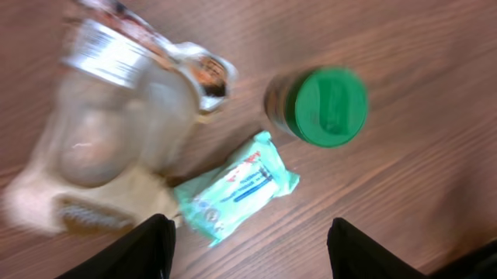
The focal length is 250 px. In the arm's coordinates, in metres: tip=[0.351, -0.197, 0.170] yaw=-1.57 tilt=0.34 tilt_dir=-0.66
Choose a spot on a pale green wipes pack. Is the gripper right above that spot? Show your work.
Pale green wipes pack: pixel (223, 196)
Going straight down, the gripper lands at: (212, 140)
Error right in the picture ≈ 0.008 m
Error up in the picture ≈ -0.053 m
Picture right, in the arm's axes = (cos(yaw), sin(yaw)) = (cos(-1.57), sin(-1.57)) = (0.001, -1.000)
Picture up, in the arm's axes = (-sin(yaw), cos(yaw)) = (1.000, 0.001)
Move = error right × picture right + error up × picture up = 0.008 × (0.001, -1.000) + (-0.053) × (1.000, 0.001) = (-0.053, -0.008) m
New position = tip + move = (0.351, -0.197) + (-0.053, -0.008) = (0.298, -0.205) m
Distance to move = √((-0.053)² + (-0.008)²) = 0.054 m
Lined up (within 0.02 m)? 0.054 ≥ 0.02, so no
